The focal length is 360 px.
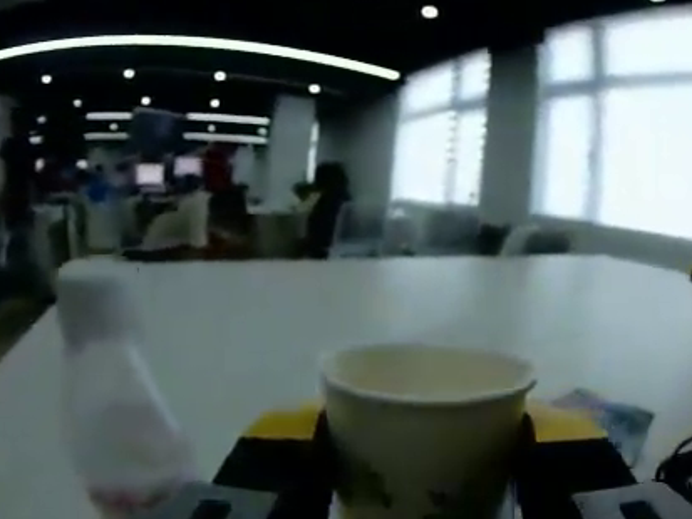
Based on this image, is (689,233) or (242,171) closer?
(689,233)

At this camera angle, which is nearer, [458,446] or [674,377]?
[458,446]

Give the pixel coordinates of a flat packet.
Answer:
(602,419)

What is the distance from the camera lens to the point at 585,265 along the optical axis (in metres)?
1.277

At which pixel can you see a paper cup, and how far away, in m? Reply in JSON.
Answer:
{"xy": [424, 459], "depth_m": 0.075}

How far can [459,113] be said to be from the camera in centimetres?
351.5

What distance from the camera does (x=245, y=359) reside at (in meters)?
0.417

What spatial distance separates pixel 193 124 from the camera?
5168 millimetres

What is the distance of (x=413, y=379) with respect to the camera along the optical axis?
0.113 metres

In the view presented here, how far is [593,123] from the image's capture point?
2.078 m

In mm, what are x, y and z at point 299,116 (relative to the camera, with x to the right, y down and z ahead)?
(-859, -2356, 5588)

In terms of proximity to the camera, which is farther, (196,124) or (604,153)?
(196,124)

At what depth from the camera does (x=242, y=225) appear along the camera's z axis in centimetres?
246.1

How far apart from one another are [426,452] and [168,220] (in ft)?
7.984

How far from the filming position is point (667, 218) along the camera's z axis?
1.602 metres

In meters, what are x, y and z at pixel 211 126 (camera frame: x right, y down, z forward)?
(-2.293, -2.132, 5.300)

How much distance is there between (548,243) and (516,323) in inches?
88.77

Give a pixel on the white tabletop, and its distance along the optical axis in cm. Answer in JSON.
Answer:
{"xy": [374, 318], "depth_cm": 58.6}

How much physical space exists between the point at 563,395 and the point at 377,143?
5265 mm

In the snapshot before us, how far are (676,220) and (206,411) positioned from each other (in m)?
2.583
